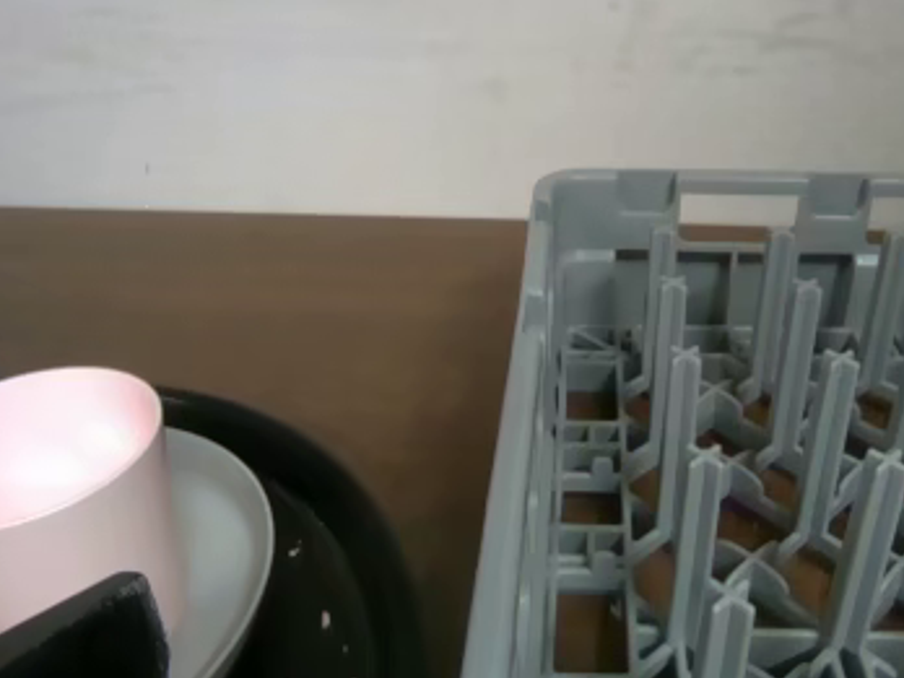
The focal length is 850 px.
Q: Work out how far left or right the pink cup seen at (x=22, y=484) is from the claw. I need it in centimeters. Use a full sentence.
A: Seen from the wrist camera, the pink cup seen at (x=22, y=484) is offset from the fingertips by 18.2 cm to the left.
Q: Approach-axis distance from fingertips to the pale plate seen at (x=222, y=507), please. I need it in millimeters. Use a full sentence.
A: In the pointing direction, the distance still to close between the jaws and the pale plate seen at (x=222, y=507) is 203 mm.
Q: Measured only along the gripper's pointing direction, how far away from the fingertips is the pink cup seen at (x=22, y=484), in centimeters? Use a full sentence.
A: The axial distance from the jaws to the pink cup seen at (x=22, y=484) is 15.9 cm.
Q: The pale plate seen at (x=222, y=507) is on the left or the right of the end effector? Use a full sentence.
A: In this image, the pale plate seen at (x=222, y=507) sits on the gripper's left.
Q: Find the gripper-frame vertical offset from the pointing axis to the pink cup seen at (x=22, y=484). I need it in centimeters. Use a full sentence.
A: The TCP, moving up or down in gripper coordinates to center on the pink cup seen at (x=22, y=484), needs to go 9.9 cm down.
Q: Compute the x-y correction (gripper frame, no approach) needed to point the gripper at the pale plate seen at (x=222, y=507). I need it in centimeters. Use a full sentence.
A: The alignment correction needed for the pale plate seen at (x=222, y=507) in gripper coordinates is 13.7 cm to the left and 14.1 cm down.
